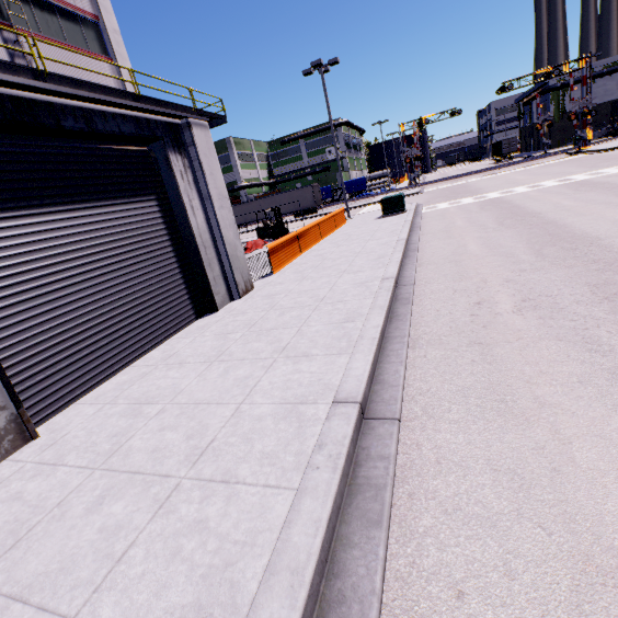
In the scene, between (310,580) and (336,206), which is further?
(336,206)

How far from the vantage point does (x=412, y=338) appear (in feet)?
19.3

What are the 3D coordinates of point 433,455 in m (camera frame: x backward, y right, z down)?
(-3.44, 1.18, 1.40)

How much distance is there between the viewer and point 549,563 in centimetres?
238

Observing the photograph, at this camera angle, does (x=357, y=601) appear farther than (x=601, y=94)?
No

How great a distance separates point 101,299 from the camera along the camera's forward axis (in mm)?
6433

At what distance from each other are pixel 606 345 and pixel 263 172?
73.4m

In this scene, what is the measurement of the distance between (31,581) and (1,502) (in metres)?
1.53

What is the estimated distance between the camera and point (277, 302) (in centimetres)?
878

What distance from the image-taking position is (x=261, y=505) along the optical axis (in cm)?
295

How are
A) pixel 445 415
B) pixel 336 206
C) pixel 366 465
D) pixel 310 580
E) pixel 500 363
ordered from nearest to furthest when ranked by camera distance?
1. pixel 310 580
2. pixel 366 465
3. pixel 445 415
4. pixel 500 363
5. pixel 336 206

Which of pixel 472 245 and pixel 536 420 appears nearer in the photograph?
pixel 536 420

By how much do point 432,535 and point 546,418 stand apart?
5.85 feet

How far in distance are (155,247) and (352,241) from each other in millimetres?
9405

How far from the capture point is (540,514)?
8.84 feet

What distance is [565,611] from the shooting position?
6.97 ft

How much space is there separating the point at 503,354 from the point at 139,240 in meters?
7.13

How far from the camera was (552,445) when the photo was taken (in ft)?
10.7

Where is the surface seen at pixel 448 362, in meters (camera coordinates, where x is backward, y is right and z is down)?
(-4.95, 1.92, 0.73)

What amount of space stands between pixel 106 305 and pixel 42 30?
1513 centimetres

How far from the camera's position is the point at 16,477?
4089 mm

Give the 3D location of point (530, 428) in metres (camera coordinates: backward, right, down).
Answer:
(-3.50, 2.13, 1.15)

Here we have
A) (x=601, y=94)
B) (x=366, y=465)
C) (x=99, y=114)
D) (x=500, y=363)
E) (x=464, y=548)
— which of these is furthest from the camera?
(x=601, y=94)
